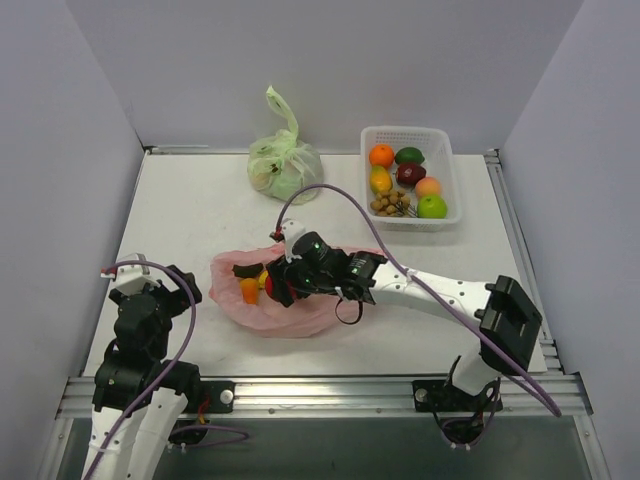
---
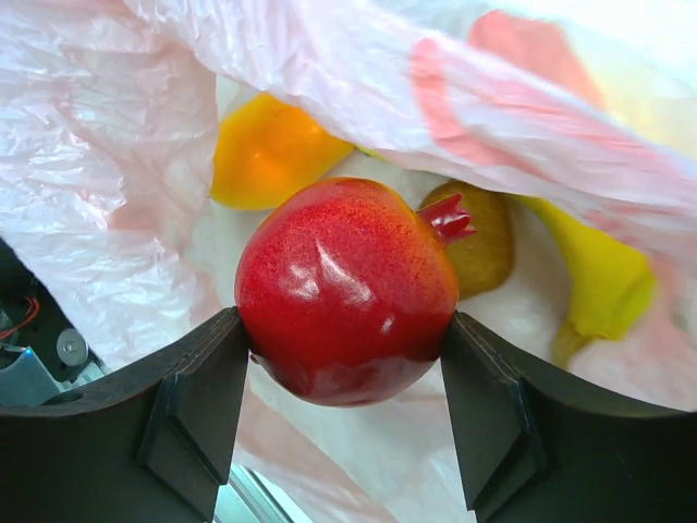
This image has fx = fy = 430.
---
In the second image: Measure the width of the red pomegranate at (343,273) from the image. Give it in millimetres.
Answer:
67
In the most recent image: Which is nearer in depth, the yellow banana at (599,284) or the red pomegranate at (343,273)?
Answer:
red pomegranate
